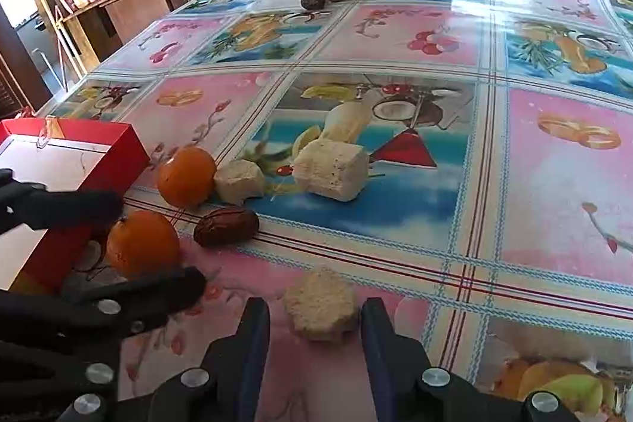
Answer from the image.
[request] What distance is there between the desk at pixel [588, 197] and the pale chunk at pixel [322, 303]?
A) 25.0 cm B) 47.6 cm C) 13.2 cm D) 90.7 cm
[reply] C
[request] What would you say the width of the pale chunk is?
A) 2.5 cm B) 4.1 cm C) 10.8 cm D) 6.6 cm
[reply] A
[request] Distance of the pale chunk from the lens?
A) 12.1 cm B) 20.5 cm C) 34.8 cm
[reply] A
